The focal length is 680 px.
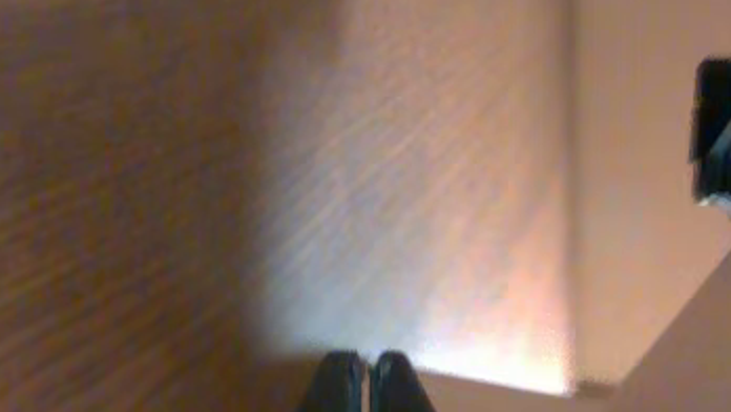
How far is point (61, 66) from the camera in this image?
0.476 ft

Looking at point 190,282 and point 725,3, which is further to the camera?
point 725,3

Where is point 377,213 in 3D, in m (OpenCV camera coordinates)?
(0.005, 0.003, 0.301)

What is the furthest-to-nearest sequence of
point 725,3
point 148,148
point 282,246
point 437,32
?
point 725,3 > point 437,32 > point 282,246 > point 148,148

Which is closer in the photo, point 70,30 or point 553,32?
point 70,30

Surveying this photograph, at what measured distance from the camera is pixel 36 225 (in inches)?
5.67

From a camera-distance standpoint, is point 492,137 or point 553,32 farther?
point 553,32

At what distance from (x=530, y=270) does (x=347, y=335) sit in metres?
0.36

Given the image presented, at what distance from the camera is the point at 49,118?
0.14m

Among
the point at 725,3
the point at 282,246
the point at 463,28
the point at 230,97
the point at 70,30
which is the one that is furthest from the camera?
the point at 725,3

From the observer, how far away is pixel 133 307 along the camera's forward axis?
6.77 inches

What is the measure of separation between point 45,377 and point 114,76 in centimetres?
6.8

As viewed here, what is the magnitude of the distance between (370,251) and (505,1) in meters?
0.27

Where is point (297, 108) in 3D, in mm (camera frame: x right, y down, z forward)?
(-23, -34, 234)

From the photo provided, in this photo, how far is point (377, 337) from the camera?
12.22 inches

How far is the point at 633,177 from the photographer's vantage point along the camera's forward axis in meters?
0.85

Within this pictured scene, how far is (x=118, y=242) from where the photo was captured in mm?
165

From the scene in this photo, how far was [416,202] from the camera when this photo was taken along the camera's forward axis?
0.34m

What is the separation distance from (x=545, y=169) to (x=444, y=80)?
0.31 meters

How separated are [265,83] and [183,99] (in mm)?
39

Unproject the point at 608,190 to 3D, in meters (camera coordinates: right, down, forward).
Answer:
(0.311, -0.021, 0.871)

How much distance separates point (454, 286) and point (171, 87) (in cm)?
26.7

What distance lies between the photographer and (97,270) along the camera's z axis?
16.0 centimetres
